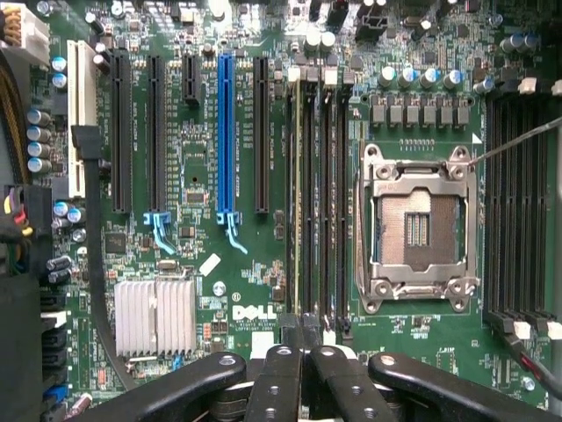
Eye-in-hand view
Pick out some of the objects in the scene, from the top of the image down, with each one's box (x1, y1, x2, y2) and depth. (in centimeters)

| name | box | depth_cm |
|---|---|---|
| cylindrical capacitor | [85, 12, 105, 36] | 19.7 |
| cylindrical capacitor | [411, 19, 431, 41] | 20.5 |
| cylindrical capacitor | [321, 32, 335, 53] | 20.4 |
| cylindrical capacitor | [500, 33, 524, 54] | 21.0 |
| black expansion slot | [111, 49, 132, 214] | 19.6 |
| blue expansion slot | [217, 54, 248, 254] | 19.8 |
| black expansion slot | [182, 55, 201, 108] | 20.0 |
| black expansion slot | [146, 56, 166, 212] | 20.0 |
| black expansion slot | [253, 57, 270, 214] | 20.5 |
| cylindrical capacitor | [378, 66, 396, 87] | 20.6 |
| cylindrical capacitor | [398, 67, 415, 88] | 20.6 |
| cylindrical capacitor | [420, 68, 437, 89] | 20.7 |
| cylindrical capacitor | [443, 69, 462, 90] | 20.8 |
| cylindrical capacitor | [26, 109, 51, 127] | 19.6 |
| black flat cable | [71, 126, 137, 390] | 18.6 |
| cylindrical capacitor | [27, 142, 51, 158] | 19.7 |
| cylindrical capacitor | [27, 157, 52, 173] | 19.7 |
| cylindrical capacitor | [67, 207, 86, 223] | 19.8 |
| cylindrical capacitor | [46, 255, 72, 272] | 20.1 |
| cylindrical capacitor | [47, 268, 72, 284] | 19.6 |

